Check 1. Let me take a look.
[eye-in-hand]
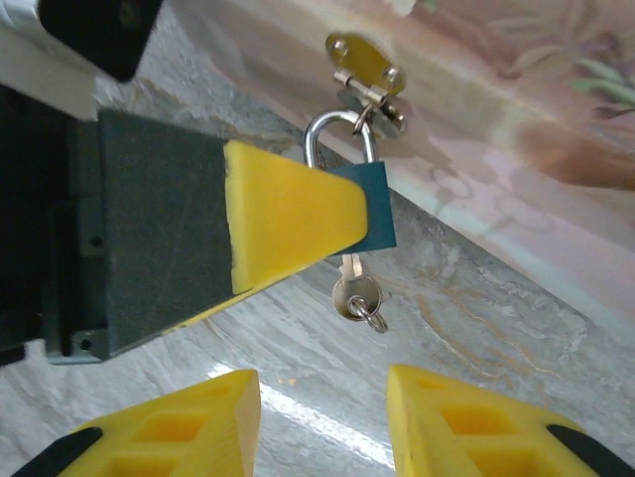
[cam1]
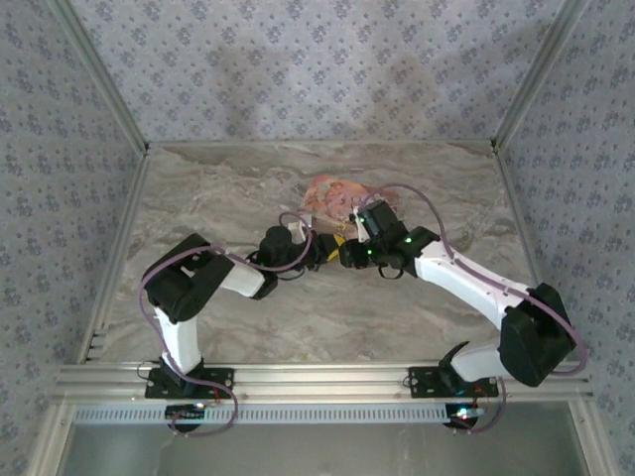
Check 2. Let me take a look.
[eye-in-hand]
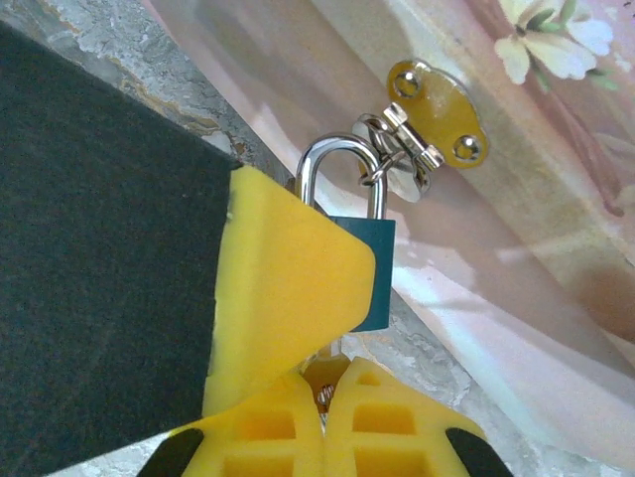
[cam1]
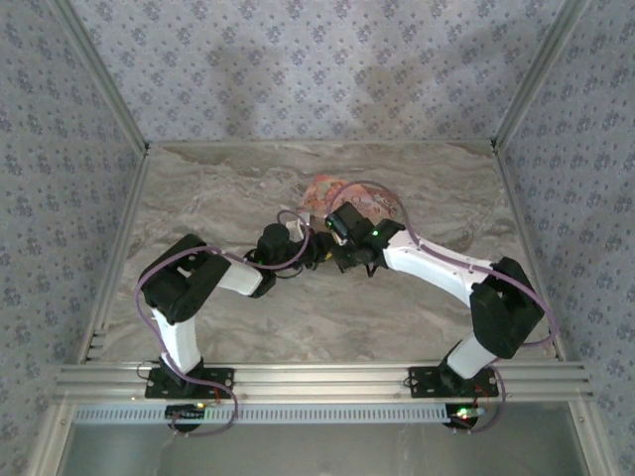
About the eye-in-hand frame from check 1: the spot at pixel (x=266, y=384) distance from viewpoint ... 9 in.
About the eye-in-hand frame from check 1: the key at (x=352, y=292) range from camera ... 5 in.
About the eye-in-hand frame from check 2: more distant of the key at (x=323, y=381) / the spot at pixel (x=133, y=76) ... The spot at pixel (x=133, y=76).
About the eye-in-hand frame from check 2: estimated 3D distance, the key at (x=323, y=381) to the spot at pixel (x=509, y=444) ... 6 in.
